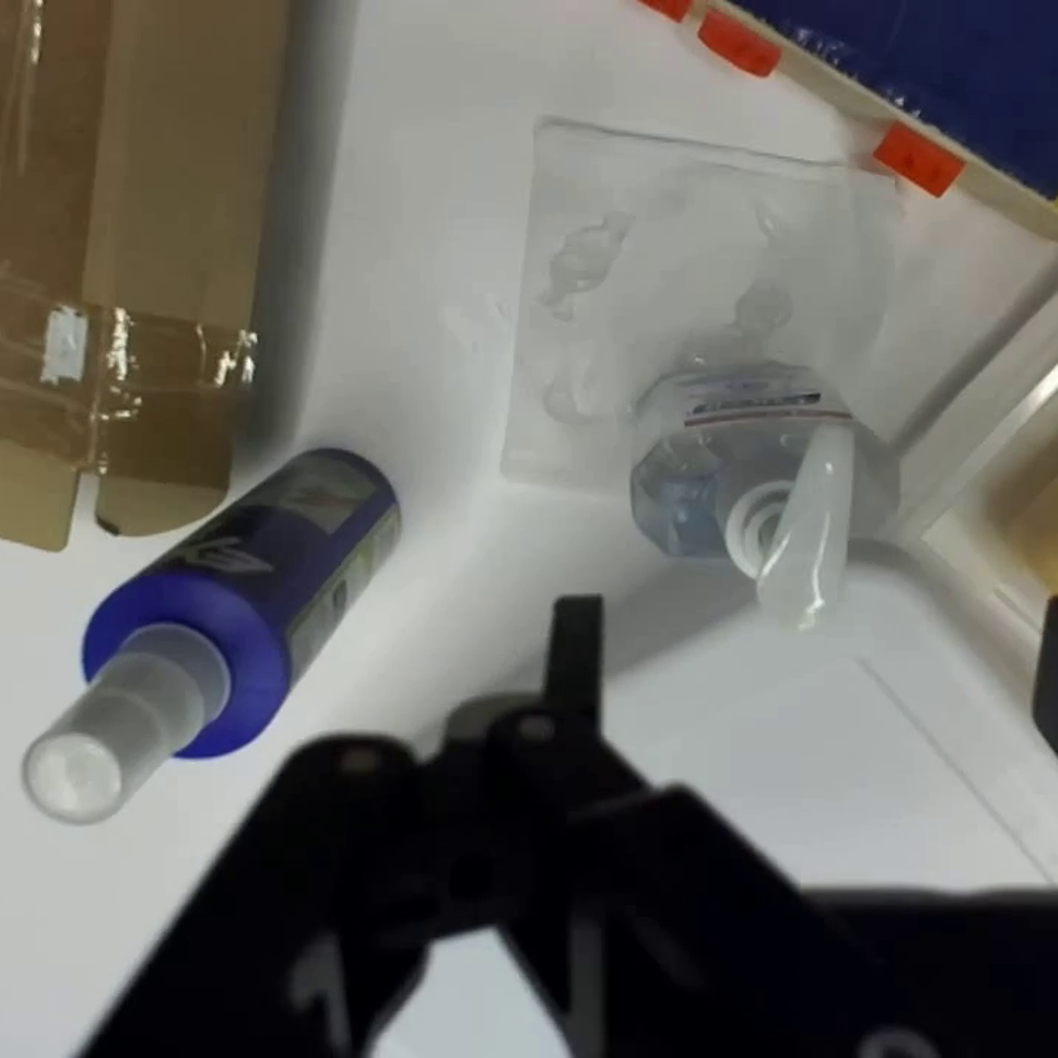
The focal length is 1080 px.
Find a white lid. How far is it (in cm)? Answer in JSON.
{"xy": [152, 700], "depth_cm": 23.2}
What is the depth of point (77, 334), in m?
0.318
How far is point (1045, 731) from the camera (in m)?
0.163
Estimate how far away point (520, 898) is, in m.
0.119
